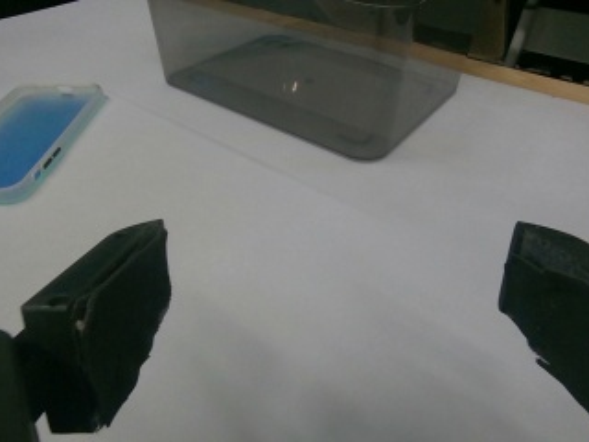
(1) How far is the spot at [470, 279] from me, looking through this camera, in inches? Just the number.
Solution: 7.9
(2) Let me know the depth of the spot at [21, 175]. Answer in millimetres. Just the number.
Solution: 256
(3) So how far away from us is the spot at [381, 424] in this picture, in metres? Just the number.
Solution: 0.150
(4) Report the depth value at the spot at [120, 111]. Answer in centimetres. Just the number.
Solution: 32.5
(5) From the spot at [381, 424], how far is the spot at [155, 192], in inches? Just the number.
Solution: 7.1
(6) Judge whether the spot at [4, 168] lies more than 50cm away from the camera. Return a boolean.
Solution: False
